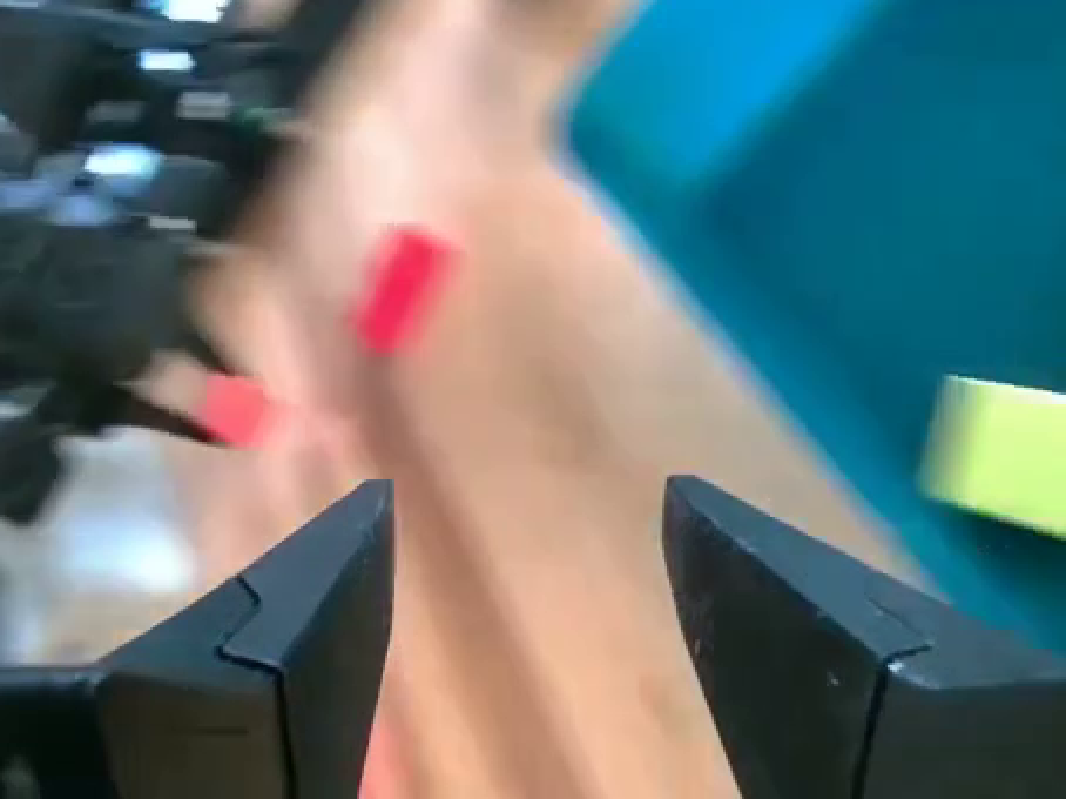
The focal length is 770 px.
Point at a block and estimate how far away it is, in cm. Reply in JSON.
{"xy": [1043, 459], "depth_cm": 16.2}
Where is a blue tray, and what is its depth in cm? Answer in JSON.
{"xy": [869, 121], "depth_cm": 23.4}
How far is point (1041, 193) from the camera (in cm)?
19.8
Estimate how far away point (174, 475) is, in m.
0.516
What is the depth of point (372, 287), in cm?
38.9
